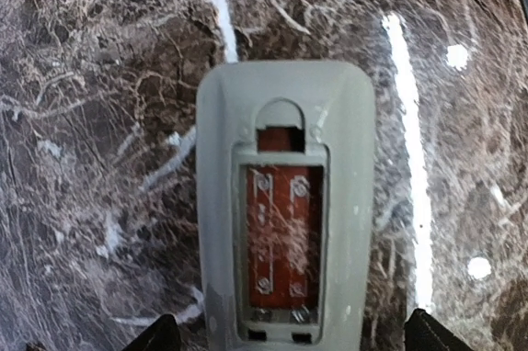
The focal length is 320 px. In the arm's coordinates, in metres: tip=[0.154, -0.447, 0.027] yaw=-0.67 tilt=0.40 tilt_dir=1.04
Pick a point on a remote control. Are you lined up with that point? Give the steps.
Remote control: pixel (286, 220)
Going straight down, the gripper lands at: (294, 332)
Error right in the image ≈ -0.003 m
Error up in the image ≈ 0.039 m
Image right, in the arm's axes = (cos(yaw), sin(yaw)) = (cos(-0.67), sin(-0.67)) = (0.784, -0.621)
Image up, in the arm's axes = (-sin(yaw), cos(yaw)) = (0.621, 0.784)
Move = error right * image right + error up * image up = -0.003 * (0.784, -0.621) + 0.039 * (0.621, 0.784) = (0.022, 0.032) m
New position = tip + move = (0.154, -0.447) + (0.022, 0.032) = (0.176, -0.415) m
Distance to move = sqrt(0.022^2 + 0.032^2) = 0.039 m
Lined up (within 0.02 m)? 0.039 >= 0.02, so no
